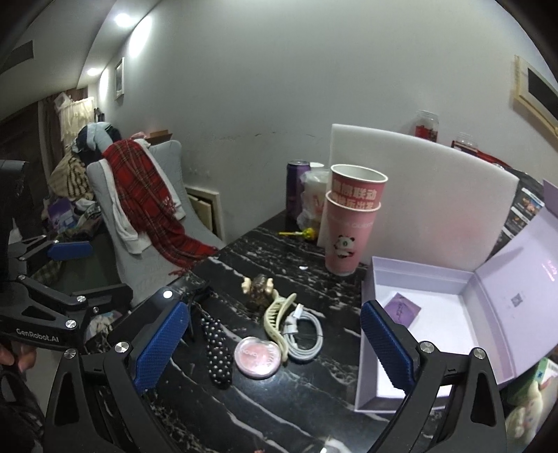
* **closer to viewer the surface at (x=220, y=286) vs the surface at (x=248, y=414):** The surface at (x=248, y=414)
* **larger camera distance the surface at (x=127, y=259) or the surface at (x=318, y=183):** The surface at (x=127, y=259)
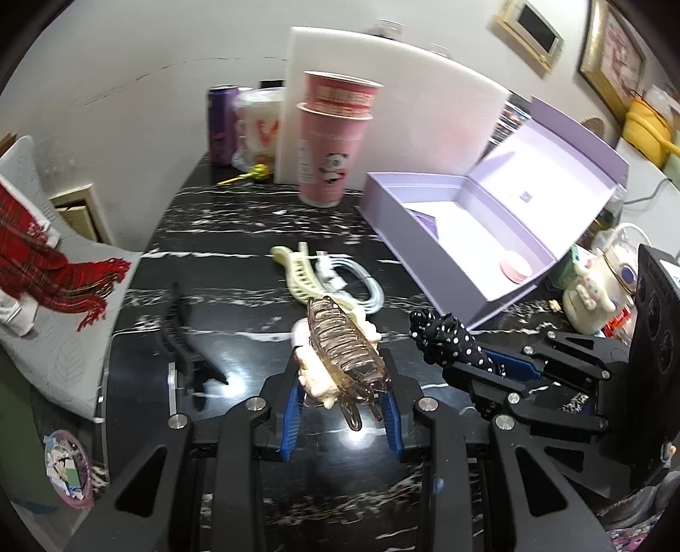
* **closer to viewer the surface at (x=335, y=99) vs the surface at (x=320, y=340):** The surface at (x=320, y=340)
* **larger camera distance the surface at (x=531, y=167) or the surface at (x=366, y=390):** The surface at (x=531, y=167)
